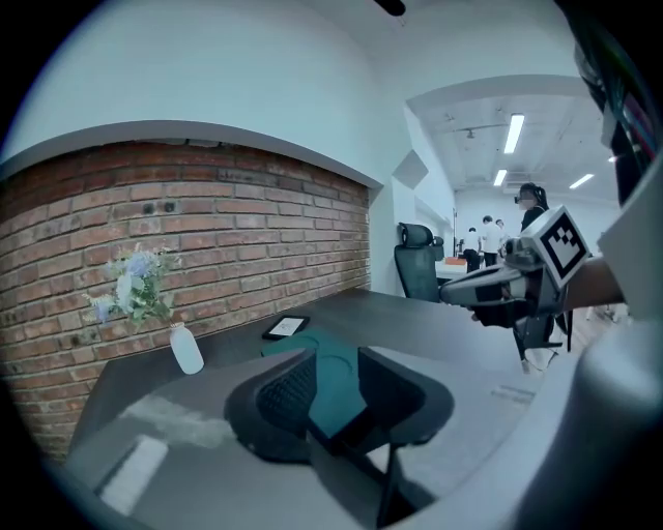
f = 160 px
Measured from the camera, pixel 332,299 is 0.770 m away.
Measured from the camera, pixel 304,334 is 0.357 m away.
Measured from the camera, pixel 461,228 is 3.695 m away.
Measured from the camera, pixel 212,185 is 0.413 m away.
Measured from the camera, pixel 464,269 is 1.402 m away.
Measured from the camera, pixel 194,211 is 0.385 m away.
